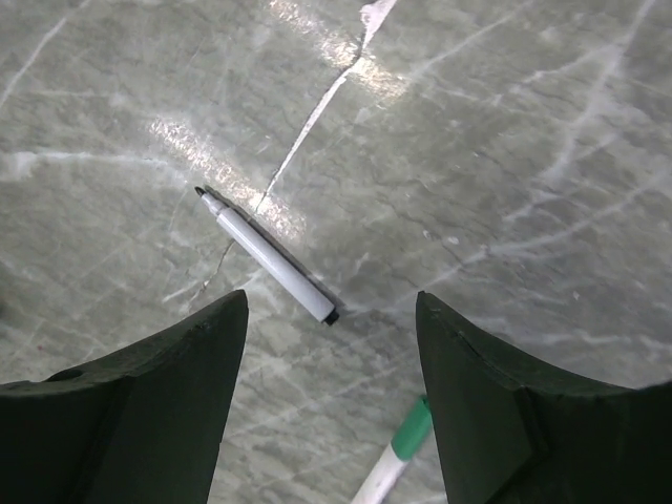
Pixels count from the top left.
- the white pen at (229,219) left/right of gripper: Left.
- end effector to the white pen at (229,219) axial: 5 centimeters.
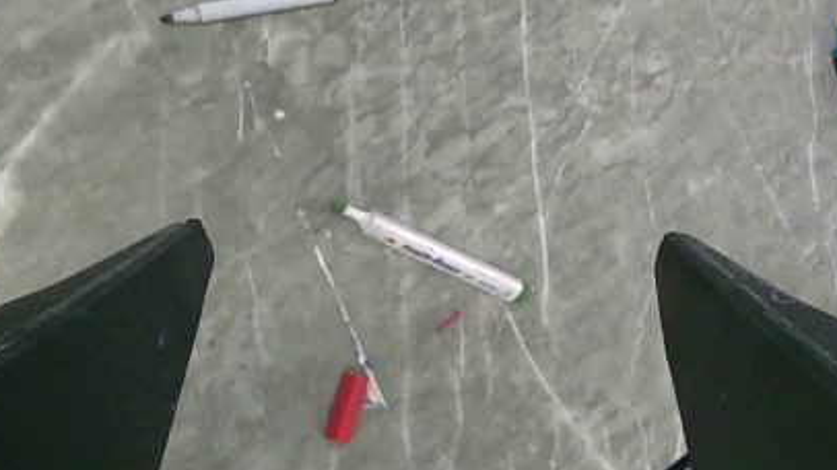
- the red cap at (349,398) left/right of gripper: Left.
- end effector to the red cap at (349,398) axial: 6 centimeters.
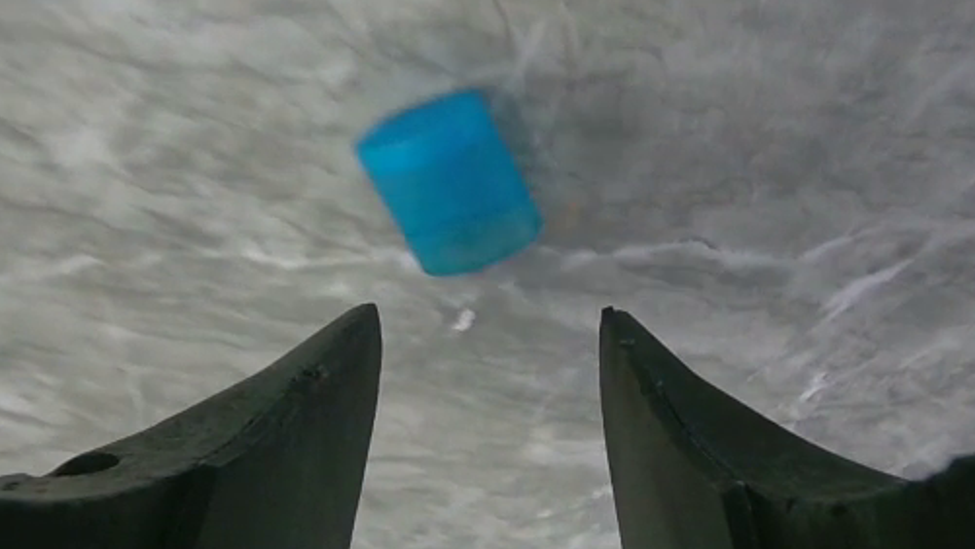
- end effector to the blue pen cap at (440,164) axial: 2 centimeters.
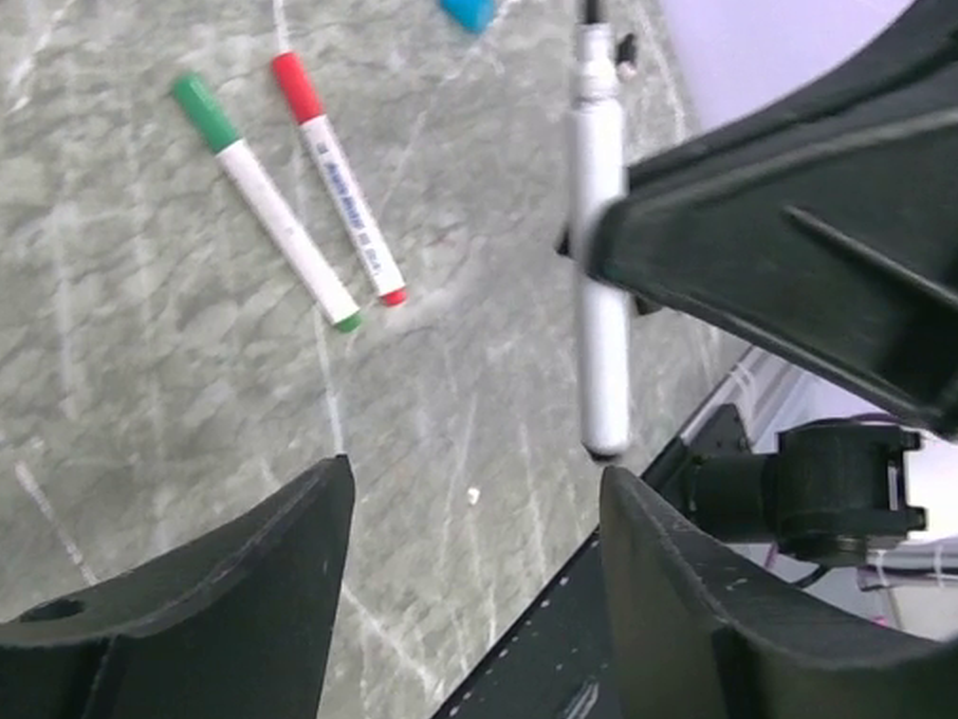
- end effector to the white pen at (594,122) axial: 2 centimeters.
